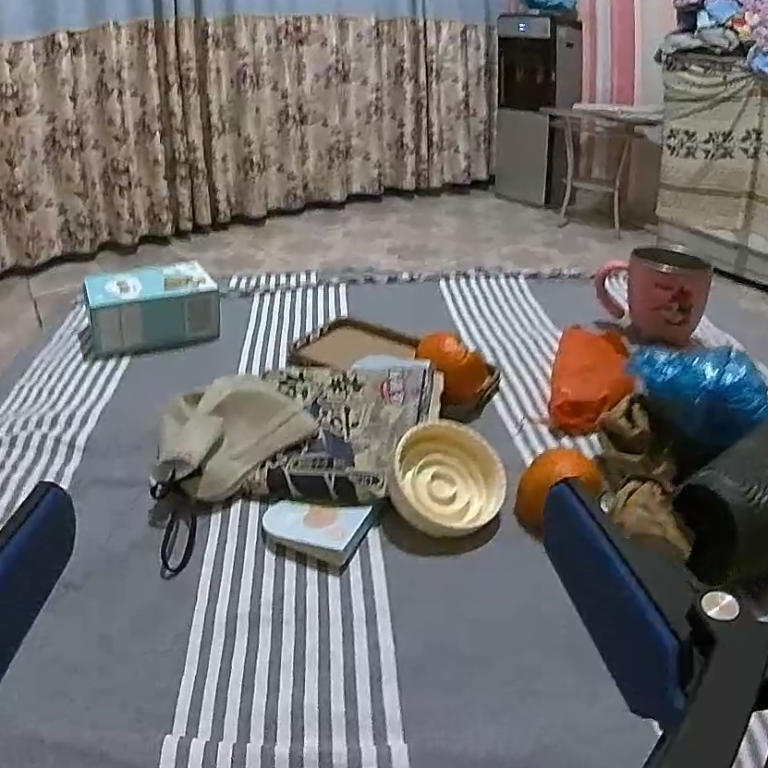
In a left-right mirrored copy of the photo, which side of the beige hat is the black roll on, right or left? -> Left.
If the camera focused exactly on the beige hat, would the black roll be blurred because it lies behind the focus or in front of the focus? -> In front of the focus.
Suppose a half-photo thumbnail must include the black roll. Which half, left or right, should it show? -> Right.
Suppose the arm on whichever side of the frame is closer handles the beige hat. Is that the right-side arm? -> No.
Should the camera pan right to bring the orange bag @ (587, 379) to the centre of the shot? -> Yes.
